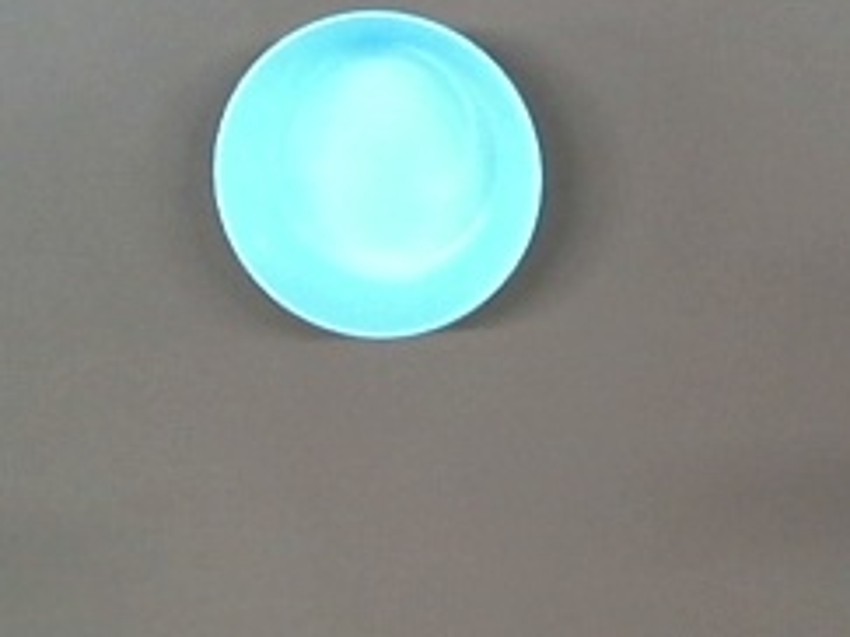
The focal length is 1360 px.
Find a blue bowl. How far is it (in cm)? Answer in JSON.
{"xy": [376, 138], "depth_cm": 53.2}
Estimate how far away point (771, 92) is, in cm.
53.1
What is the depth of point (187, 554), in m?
0.580
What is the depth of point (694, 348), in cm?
55.7
